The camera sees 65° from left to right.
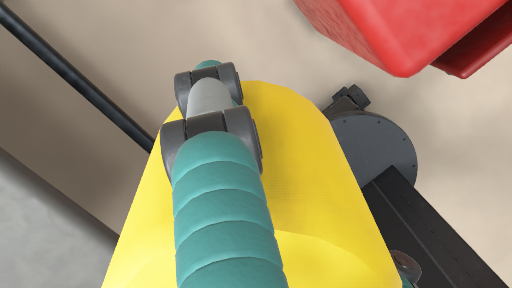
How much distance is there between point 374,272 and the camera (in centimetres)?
10.5

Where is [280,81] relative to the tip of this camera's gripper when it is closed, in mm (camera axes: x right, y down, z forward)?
(88, -236, 1190)

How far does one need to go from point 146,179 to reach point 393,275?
8.2 centimetres

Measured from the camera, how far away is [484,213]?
1704 millimetres

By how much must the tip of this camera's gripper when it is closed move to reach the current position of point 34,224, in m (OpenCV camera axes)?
(-0.304, 0.086, 0.394)

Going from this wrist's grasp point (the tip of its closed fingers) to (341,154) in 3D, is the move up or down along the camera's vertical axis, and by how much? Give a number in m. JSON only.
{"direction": "up", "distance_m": 0.022}

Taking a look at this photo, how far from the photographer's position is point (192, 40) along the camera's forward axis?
4.183ft

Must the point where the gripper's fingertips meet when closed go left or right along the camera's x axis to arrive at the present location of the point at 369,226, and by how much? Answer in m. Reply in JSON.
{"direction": "right", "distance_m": 0.037}

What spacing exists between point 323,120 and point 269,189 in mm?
76

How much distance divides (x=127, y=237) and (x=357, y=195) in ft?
0.226

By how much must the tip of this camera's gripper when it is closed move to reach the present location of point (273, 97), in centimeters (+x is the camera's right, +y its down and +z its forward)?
(1.3, -4.5, -1.4)

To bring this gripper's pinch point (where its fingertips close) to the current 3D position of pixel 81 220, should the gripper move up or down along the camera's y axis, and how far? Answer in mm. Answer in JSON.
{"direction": "down", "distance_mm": 85}

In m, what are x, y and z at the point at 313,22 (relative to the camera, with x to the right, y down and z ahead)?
(0.167, -0.353, 1.180)

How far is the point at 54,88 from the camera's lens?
4.210 feet

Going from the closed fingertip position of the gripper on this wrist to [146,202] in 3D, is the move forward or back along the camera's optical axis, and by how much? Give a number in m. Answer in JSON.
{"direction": "back", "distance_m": 0.058}

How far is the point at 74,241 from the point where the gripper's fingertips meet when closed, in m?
0.499

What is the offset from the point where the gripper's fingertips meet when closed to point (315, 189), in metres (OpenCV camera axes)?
(0.022, -0.014, -0.066)

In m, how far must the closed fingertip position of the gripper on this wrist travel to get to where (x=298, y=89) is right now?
1.237

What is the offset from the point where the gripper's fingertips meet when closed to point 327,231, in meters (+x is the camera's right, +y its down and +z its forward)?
(0.024, -0.005, -0.074)

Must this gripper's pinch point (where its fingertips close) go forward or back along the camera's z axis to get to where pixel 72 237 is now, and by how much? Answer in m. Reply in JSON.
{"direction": "forward", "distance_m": 0.409}
